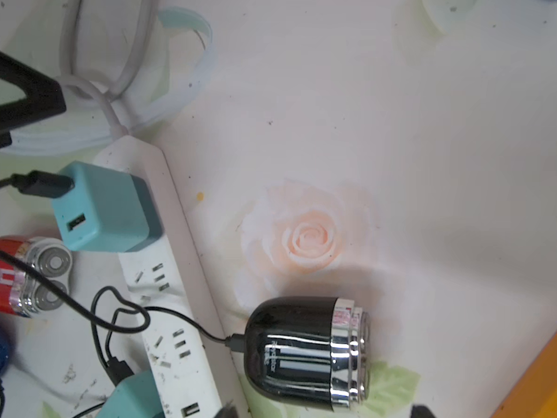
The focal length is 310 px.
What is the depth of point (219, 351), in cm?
20.5
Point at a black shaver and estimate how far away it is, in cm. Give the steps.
Location: (299, 353)
Edges: (239, 352), (368, 353)
Span in the image = sqrt((368 - 239)^2 + (353 - 352)^2) = 129 px
True span ≈ 7.5 cm
Distance from the camera = focal length * true span / span in the image = 310 * 7.5 / 129 = 18.0 cm
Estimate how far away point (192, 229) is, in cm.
22.9
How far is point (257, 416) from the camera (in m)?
0.21
